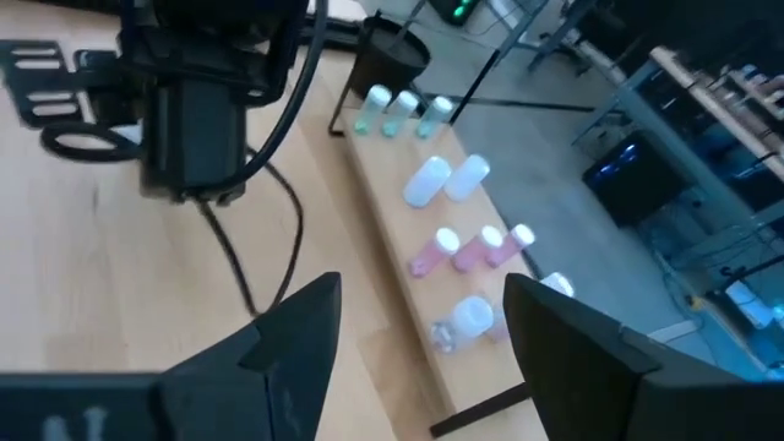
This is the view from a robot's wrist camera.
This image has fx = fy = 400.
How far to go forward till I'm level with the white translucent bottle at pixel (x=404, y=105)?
Around 429 millimeters to go.
